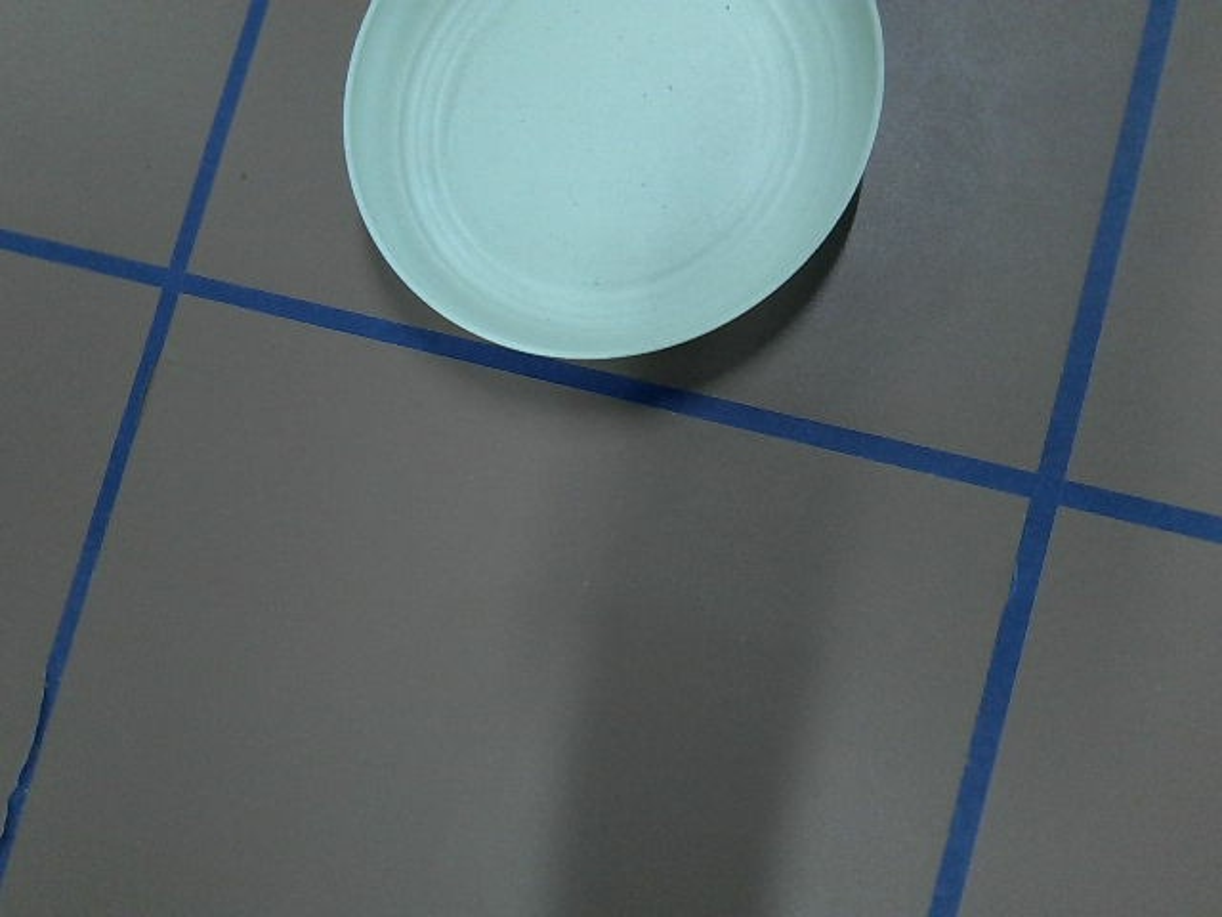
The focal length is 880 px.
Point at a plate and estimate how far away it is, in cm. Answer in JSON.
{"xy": [592, 176], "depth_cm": 38.6}
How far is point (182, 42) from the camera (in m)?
0.442
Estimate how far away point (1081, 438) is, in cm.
34.2
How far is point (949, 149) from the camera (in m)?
0.362
